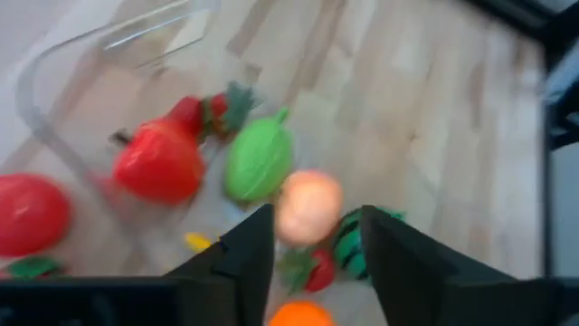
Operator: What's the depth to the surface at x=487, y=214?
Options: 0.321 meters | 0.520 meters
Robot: 0.321 meters
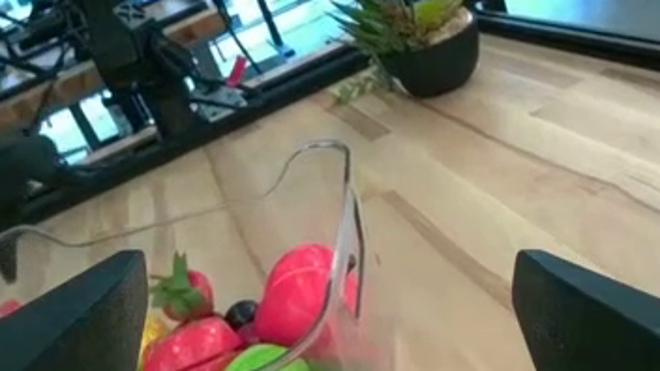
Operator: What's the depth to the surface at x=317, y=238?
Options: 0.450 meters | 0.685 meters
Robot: 0.450 meters
